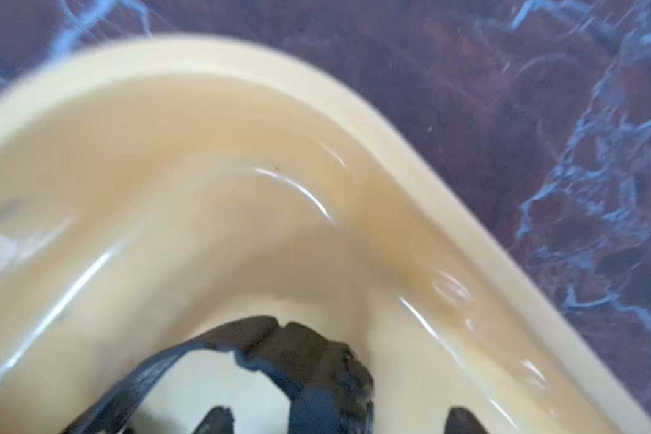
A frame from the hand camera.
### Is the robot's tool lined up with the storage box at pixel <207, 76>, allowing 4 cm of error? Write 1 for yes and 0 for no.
0

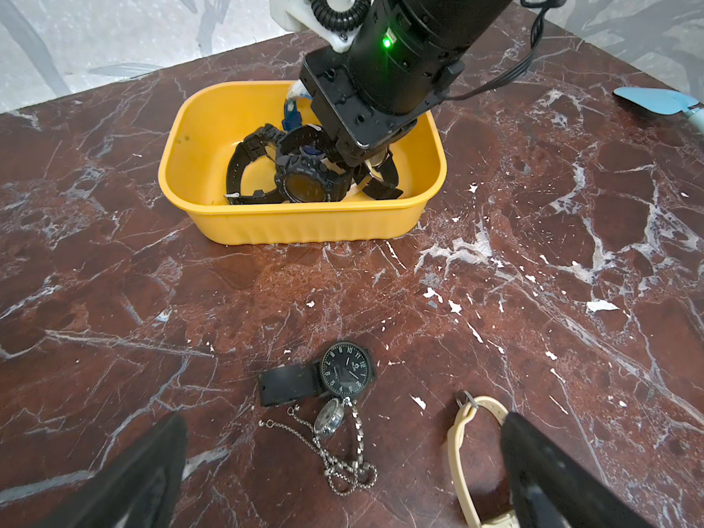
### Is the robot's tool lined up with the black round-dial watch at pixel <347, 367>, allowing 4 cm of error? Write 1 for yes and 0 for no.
0

